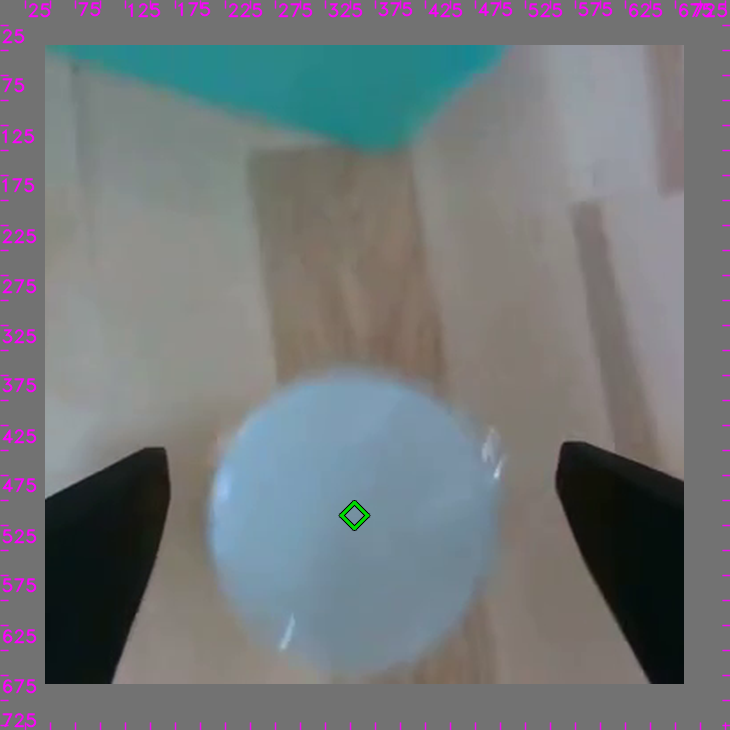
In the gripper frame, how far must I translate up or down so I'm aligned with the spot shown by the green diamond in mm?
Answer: 4 mm down
